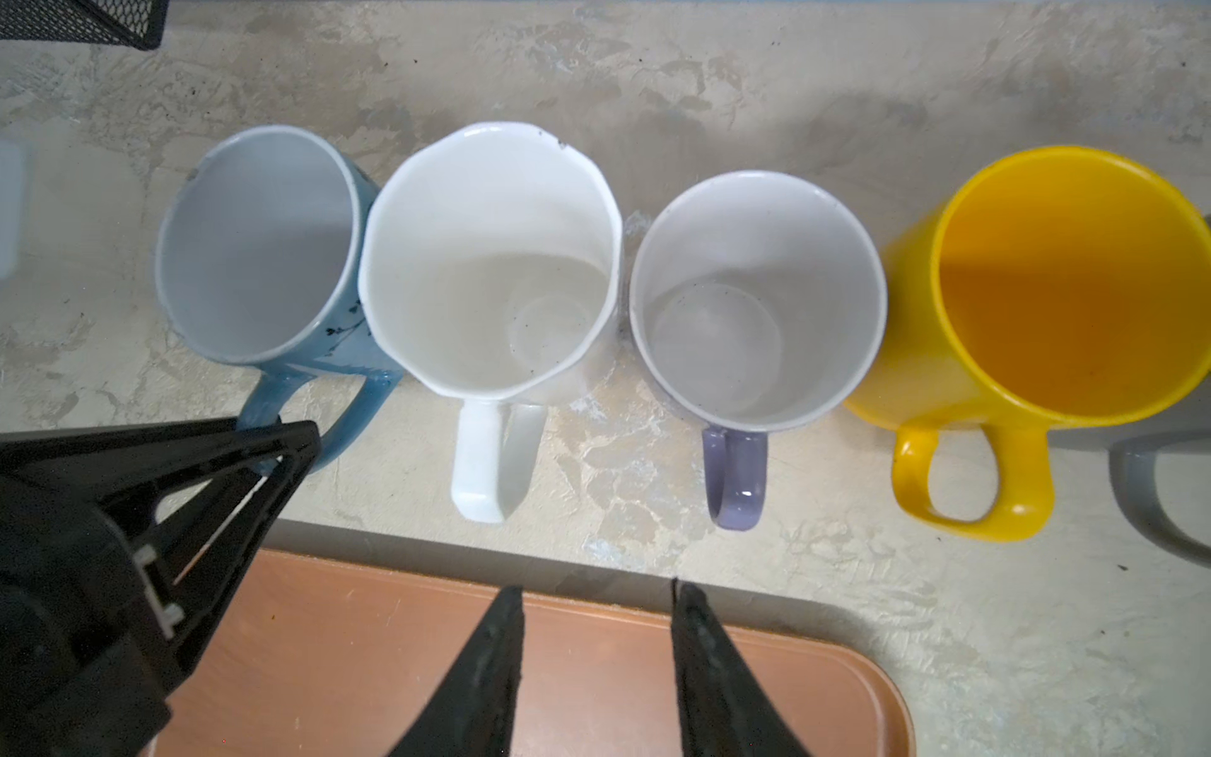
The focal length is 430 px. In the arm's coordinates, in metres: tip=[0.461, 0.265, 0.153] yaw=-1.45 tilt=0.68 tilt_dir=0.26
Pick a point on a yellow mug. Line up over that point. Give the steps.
Yellow mug: at (1067, 282)
Where the gripper would land: (622, 532)
Error right in the image ≈ 0.174 m
Error up in the image ≈ 0.094 m
Image right, in the arm's axes = (cos(yaw), sin(yaw)) = (cos(-1.45), sin(-1.45)) = (0.121, -0.993)
Image up, in the arm's axes = (-sin(yaw), cos(yaw)) = (0.993, 0.121)
Move = error right × image right + error up × image up = 0.174 × (0.121, -0.993) + 0.094 × (0.993, 0.121) = (0.114, -0.161) m
Goal = tip + move = (0.461, 0.265) + (0.114, -0.161) = (0.575, 0.104) m
Distance to move = √(0.114² + (-0.161)²) = 0.197 m
Lined up to begin with (within 0.02 m)? 0.197 ≥ 0.02, so no
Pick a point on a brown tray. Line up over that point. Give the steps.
Brown tray: at (367, 654)
Where the gripper would land: (622, 532)
Error right in the image ≈ -0.135 m
Error up in the image ≈ -0.058 m
Image right, in the arm's axes = (cos(yaw), sin(yaw)) = (cos(-1.45), sin(-1.45)) = (0.121, -0.993)
Image up, in the arm's axes = (-sin(yaw), cos(yaw)) = (0.993, 0.121)
Move = error right × image right + error up × image up = -0.135 × (0.121, -0.993) + (-0.058) × (0.993, 0.121) = (-0.074, 0.127) m
Goal = tip + move = (0.461, 0.265) + (-0.074, 0.127) = (0.387, 0.392) m
Distance to move = √((-0.074)² + 0.127²) = 0.147 m
Lined up to begin with (within 0.02 m)? 0.147 ≥ 0.02, so no
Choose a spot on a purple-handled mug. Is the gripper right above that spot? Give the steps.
Purple-handled mug: at (755, 294)
Where the gripper would land: (622, 532)
Error right in the image ≈ 0.074 m
Error up in the image ≈ 0.116 m
Image right, in the arm's axes = (cos(yaw), sin(yaw)) = (cos(-1.45), sin(-1.45)) = (0.121, -0.993)
Image up, in the arm's axes = (-sin(yaw), cos(yaw)) = (0.993, 0.121)
Move = error right × image right + error up × image up = 0.074 × (0.121, -0.993) + 0.116 × (0.993, 0.121) = (0.124, -0.059) m
Goal = tip + move = (0.461, 0.265) + (0.124, -0.059) = (0.585, 0.206) m
Distance to move = √(0.124² + (-0.059)²) = 0.137 m
Lined up (within 0.02 m)? 0.137 ≥ 0.02, so no
